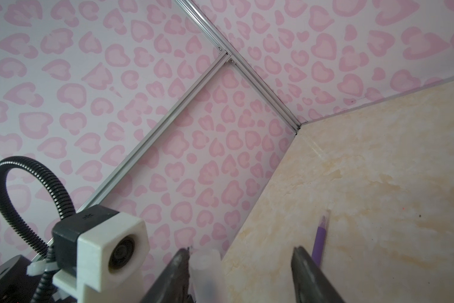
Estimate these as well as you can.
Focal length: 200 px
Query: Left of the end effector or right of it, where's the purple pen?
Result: Right
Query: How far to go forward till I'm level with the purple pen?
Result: Around 0.224 meters
